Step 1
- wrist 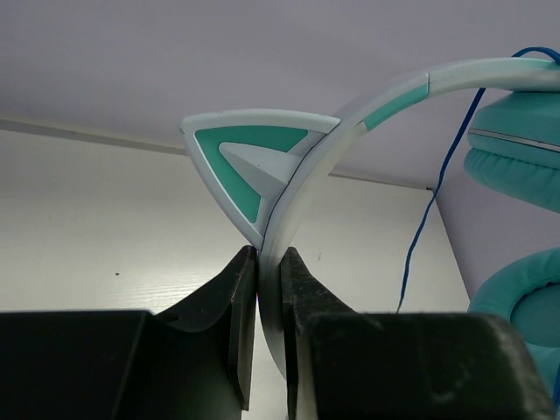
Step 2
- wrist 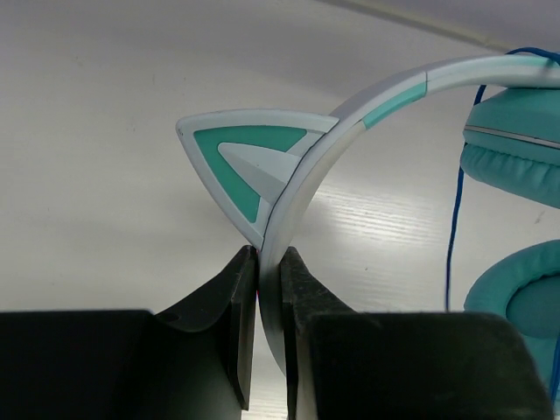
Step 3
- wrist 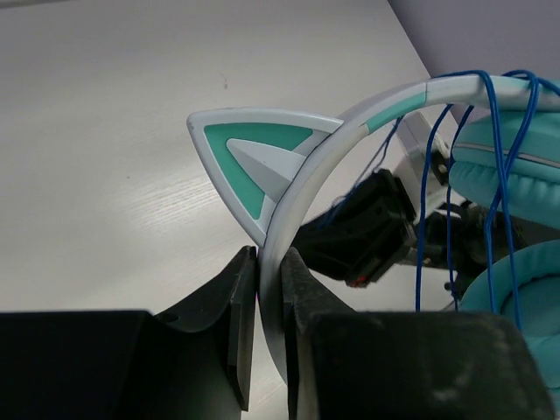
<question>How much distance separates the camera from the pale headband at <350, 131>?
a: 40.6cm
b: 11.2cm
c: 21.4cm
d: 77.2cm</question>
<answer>b</answer>
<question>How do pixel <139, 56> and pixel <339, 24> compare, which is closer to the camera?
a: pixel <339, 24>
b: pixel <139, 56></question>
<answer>b</answer>
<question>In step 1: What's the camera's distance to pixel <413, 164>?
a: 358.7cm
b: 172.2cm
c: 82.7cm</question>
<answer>c</answer>
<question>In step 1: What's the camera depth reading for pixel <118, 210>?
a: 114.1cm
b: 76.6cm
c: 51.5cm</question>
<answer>c</answer>
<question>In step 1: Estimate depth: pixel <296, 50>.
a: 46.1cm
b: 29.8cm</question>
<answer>a</answer>
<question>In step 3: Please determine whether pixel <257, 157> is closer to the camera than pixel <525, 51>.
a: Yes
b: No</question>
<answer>a</answer>
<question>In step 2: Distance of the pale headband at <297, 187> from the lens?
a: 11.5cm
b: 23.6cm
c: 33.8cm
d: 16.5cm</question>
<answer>a</answer>
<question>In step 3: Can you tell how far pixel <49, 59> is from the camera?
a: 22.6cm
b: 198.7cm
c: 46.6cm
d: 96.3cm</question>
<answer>c</answer>
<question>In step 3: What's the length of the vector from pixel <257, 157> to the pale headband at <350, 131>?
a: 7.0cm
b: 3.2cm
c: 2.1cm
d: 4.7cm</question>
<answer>b</answer>
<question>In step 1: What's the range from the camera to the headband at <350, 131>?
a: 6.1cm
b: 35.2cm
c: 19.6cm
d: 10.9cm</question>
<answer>d</answer>
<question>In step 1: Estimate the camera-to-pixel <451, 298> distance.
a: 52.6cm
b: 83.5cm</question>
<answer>b</answer>
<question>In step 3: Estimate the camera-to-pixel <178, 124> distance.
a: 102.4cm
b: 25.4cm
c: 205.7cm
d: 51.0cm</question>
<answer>d</answer>
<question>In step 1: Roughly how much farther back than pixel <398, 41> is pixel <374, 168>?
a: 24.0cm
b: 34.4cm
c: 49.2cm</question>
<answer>b</answer>
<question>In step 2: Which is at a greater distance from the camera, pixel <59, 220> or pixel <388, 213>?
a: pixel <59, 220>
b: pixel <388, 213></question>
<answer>b</answer>
